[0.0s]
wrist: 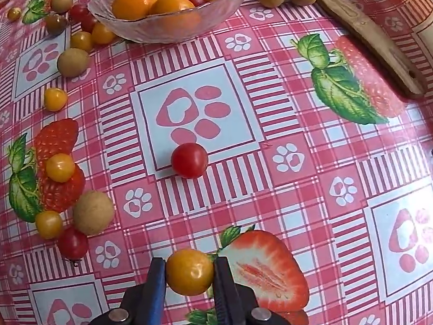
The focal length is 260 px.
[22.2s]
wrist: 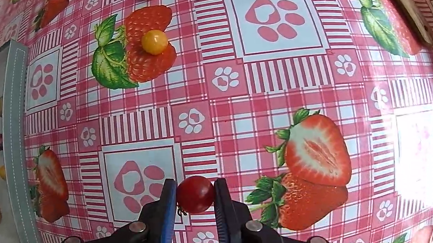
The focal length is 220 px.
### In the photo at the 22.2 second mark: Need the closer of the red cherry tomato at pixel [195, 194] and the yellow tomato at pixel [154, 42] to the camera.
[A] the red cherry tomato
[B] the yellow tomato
A

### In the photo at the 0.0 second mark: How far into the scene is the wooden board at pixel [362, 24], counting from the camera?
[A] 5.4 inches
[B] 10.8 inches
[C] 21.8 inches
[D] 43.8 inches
A

